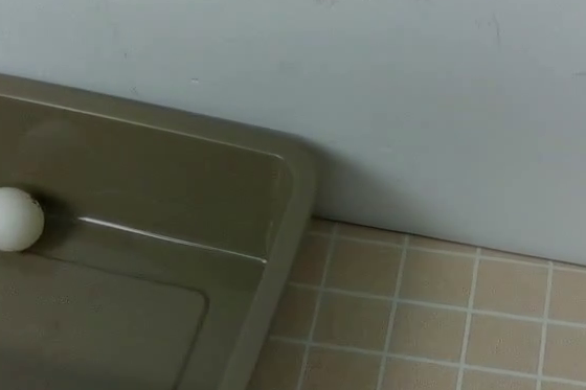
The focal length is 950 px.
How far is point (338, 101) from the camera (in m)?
0.530
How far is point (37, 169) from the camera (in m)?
0.604
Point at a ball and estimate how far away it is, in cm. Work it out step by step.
Pixel: (7, 213)
Edge pixels: (8, 187), (8, 250)
Span in pixels = 250 - 187 = 63 px
Real span ≈ 3.9 cm
Distance from the camera = focal length · real span / span in pixels = 950 · 3.9 / 63 = 58.8 cm
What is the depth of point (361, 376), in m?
0.575
